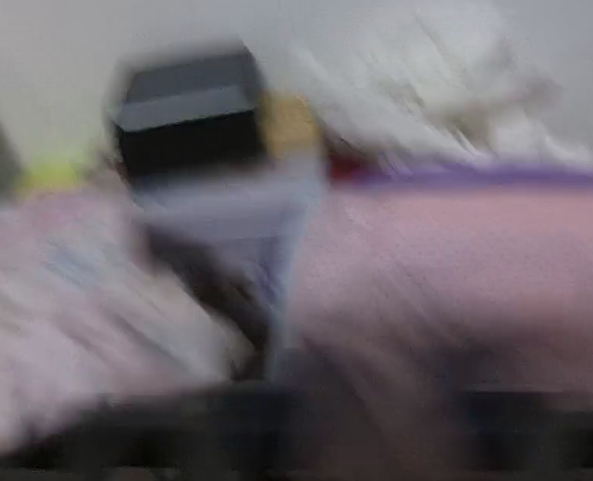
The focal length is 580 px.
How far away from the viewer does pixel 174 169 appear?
0.20 m

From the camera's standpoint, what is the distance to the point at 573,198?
0.15 metres

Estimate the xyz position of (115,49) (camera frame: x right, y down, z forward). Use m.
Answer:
(-0.084, -0.085, 0.243)

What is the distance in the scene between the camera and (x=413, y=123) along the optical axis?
7.55 inches

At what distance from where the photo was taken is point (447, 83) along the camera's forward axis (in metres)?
0.18

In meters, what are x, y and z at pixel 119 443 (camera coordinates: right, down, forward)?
(-0.029, 0.032, 0.084)

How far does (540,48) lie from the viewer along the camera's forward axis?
22.7 cm

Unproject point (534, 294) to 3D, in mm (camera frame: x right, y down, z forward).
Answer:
(59, 14, 136)

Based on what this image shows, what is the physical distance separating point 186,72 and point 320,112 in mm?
54

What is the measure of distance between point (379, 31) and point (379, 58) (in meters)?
0.01

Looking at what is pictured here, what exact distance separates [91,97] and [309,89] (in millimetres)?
120

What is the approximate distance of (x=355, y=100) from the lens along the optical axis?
0.19 m

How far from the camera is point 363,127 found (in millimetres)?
196

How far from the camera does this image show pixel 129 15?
9.18 inches

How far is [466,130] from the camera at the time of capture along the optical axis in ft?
0.63

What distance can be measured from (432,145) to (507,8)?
8.2cm

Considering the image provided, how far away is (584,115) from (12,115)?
282mm
